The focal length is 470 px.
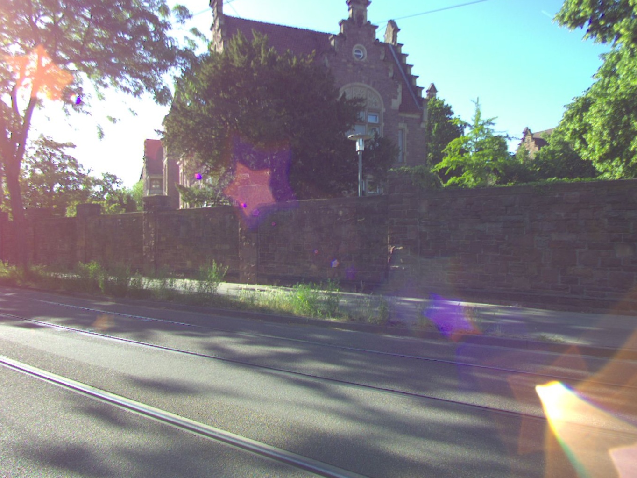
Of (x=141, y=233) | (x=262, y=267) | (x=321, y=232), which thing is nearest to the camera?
(x=321, y=232)

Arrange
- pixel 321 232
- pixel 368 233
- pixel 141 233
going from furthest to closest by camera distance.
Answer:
pixel 141 233 > pixel 321 232 > pixel 368 233

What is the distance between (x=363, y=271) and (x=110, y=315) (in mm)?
6344

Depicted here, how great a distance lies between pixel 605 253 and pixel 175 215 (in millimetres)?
11979

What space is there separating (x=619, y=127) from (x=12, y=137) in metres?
19.3

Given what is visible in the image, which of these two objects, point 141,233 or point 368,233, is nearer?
point 368,233

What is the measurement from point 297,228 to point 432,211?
3713 mm

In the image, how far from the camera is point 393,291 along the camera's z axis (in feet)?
35.1

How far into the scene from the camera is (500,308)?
29.7ft

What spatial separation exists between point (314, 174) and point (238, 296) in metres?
9.13

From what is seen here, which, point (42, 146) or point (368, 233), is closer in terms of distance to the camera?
point (368, 233)

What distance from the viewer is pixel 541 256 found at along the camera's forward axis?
909 cm

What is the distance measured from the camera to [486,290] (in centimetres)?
962

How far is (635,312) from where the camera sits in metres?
8.20

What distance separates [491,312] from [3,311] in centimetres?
1012

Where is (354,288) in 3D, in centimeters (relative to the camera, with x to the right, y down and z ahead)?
(86, 115, 1127)

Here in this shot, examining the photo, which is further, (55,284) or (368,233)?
(55,284)

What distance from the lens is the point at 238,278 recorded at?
44.2 ft

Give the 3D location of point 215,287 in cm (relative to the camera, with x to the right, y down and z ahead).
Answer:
(-219, 100, 984)

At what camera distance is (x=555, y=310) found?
880 cm

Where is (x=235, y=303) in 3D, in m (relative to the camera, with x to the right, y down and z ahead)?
(-1.75, 1.31, 9.68)

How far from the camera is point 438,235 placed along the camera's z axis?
10206mm

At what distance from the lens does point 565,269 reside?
29.1 ft
